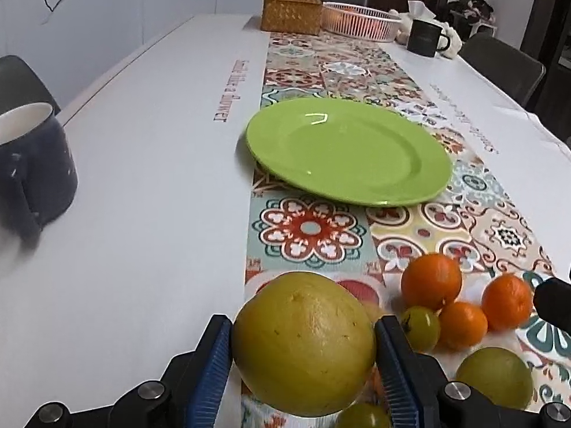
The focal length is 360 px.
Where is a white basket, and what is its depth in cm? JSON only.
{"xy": [357, 21], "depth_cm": 83.8}
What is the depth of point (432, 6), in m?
1.954
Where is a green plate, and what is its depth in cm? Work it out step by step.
Location: (347, 152)
Edges: (247, 129), (450, 174)
Size in the image = √((450 − 247)² + (174 − 129)²) = 208 px
Real size ≈ 21.3 cm
Depth = focal length × real size ÷ size in the image = 360 × 21.3 ÷ 208 = 36.9 cm
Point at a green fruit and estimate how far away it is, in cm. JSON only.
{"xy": [498, 373], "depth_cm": 15.5}
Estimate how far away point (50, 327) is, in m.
0.185
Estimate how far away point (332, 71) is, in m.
0.602
